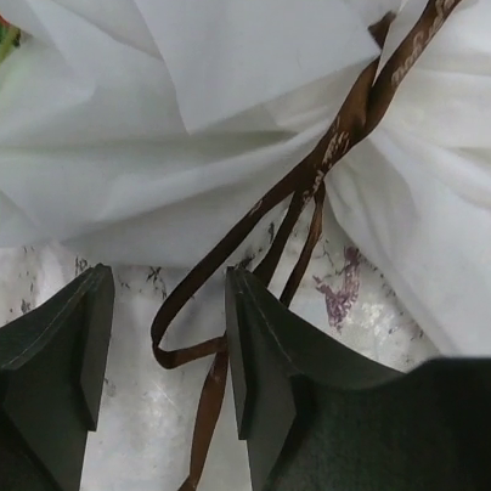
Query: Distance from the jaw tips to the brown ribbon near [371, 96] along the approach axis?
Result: 1.3 cm
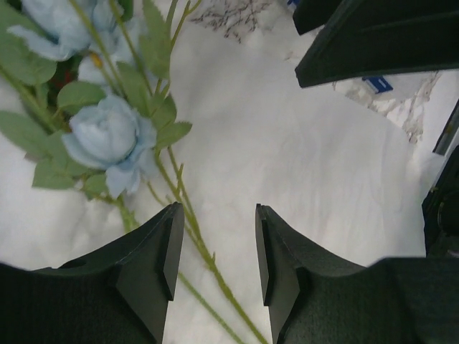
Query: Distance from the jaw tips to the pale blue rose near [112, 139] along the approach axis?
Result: 3.9 cm
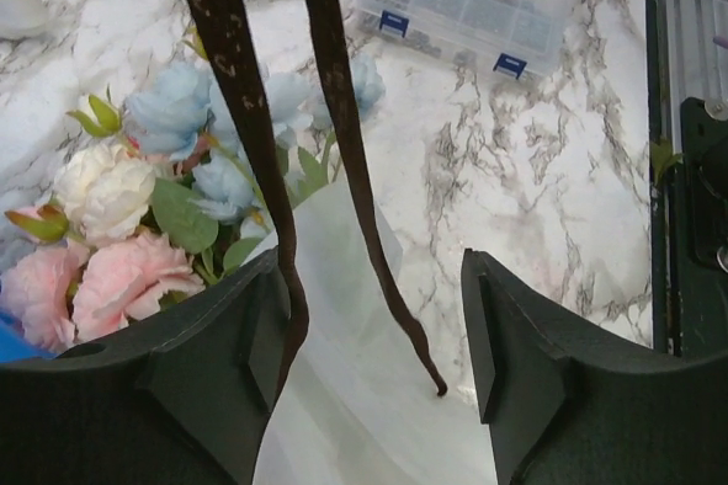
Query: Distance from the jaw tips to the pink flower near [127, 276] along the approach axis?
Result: 6.3 cm
